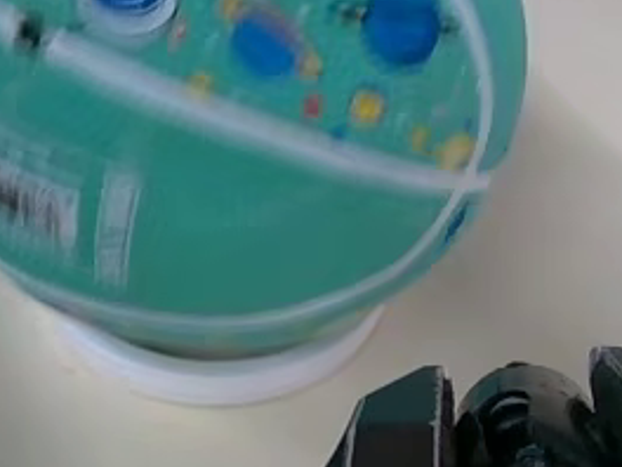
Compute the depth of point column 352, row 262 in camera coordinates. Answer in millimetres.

~225 millimetres.

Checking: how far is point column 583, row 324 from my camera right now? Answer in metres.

~0.310 metres.

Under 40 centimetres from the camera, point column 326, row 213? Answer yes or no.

Yes.

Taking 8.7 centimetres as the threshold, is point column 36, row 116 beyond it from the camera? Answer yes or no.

Yes.

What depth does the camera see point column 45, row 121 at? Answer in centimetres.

~20.4 centimetres.

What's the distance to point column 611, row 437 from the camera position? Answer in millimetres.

~87 millimetres.

